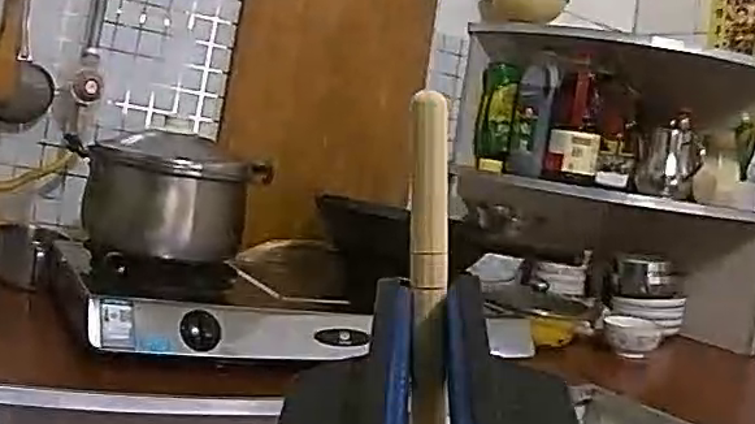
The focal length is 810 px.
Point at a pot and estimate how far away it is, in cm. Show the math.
Location: (163, 190)
Endpoints: (165, 261), (184, 131)
Apparent span = √((184 - 165)² + (261 - 131)²) = 131 px
Physical span ≈ 18.5 cm
Depth = focal length × physical span / apparent span = 810 × 18.5 / 131 = 114.4 cm
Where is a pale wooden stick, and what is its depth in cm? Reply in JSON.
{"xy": [429, 115], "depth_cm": 13.4}
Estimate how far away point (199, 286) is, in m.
1.069
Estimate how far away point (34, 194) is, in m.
1.265
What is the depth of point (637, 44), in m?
1.609
